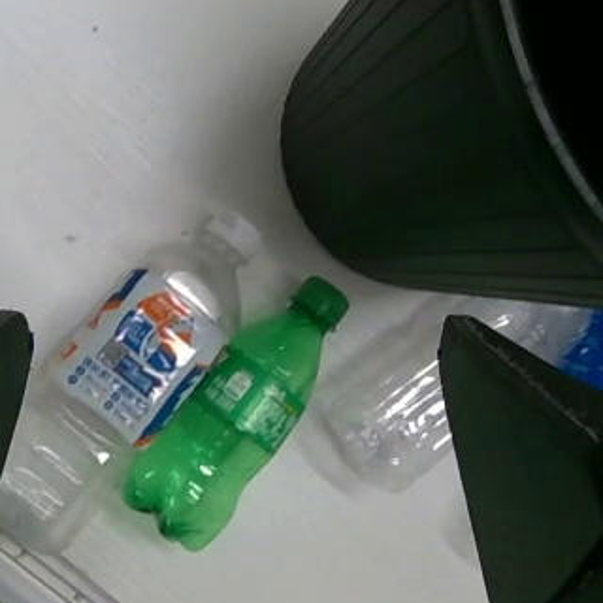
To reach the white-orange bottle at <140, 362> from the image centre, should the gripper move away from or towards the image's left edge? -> towards
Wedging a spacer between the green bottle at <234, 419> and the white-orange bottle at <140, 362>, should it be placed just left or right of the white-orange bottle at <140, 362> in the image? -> right
